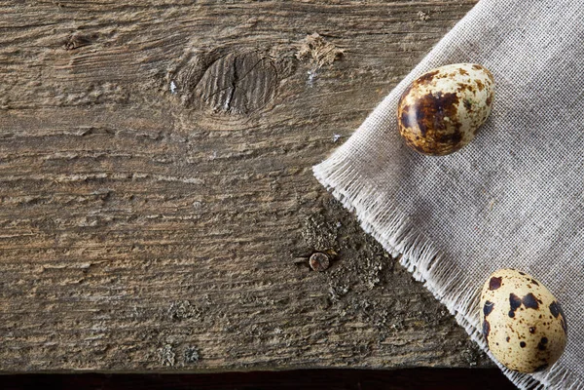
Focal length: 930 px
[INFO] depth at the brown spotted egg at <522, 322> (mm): 271
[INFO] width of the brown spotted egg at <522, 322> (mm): 24
